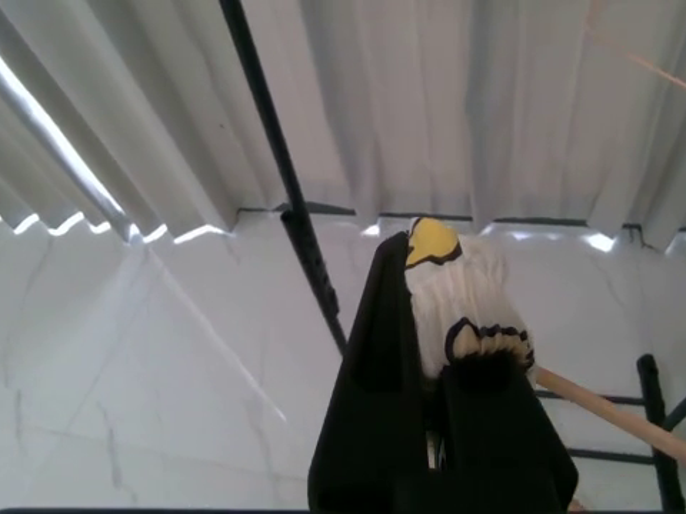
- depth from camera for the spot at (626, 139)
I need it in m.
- ~1.216 meters
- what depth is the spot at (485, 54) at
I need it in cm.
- ~116.0 centimeters
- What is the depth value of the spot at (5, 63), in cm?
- ~141.3 centimeters
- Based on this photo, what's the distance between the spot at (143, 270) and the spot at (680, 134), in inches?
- ~68.1 inches
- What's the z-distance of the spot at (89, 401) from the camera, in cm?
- ~141.4 centimeters
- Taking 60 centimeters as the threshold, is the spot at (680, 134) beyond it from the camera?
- yes
